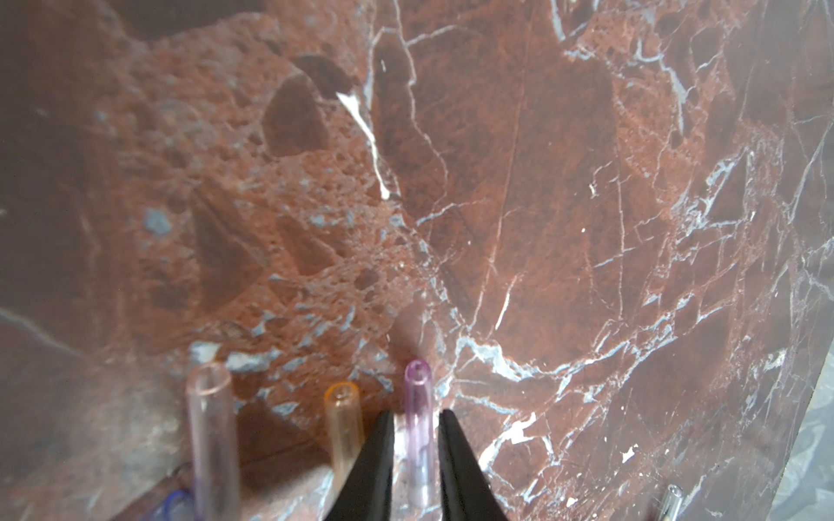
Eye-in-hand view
Q: Where does the pink cap located at (209, 415) sit laterally compared with the fingertips in cm? Return JSON. Positive means right.
A: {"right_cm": -5.2}
Q: Where does the orange cap located at (343, 415) sit laterally compared with the fingertips in cm? Return JSON. Use signs: + is right.
A: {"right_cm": -2.1}
Q: Q: fingertip offset to the purple cap located at (418, 397) in gripper frame in cm? Return JSON. Count right and down and forward as positive.
A: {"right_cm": 0.1, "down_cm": -0.5, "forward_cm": 0.6}
